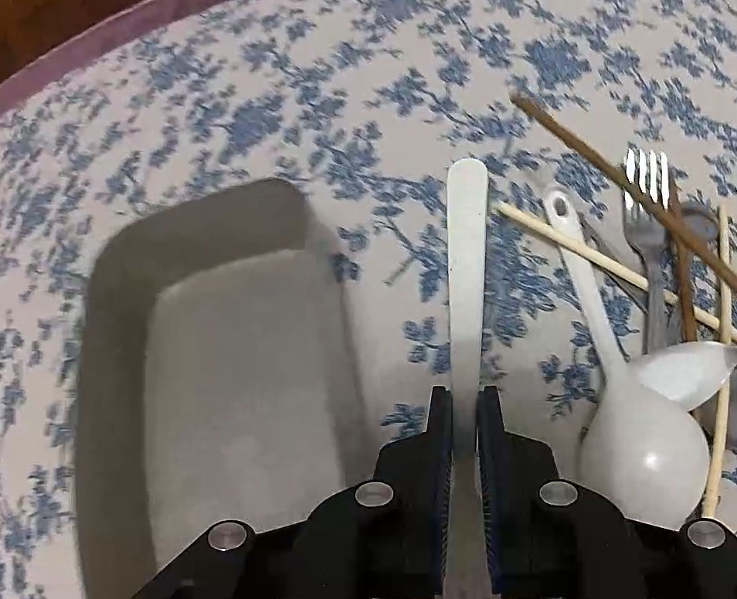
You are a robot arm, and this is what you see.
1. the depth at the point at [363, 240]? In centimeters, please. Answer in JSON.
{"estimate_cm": 25.4}
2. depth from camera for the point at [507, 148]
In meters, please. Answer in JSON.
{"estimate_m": 0.267}
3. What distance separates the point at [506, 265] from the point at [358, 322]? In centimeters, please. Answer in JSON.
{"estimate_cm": 7.8}
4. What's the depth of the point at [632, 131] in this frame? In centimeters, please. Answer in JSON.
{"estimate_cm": 25.6}
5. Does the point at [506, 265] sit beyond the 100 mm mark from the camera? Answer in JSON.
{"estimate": true}
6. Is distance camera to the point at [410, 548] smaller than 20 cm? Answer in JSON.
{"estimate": true}
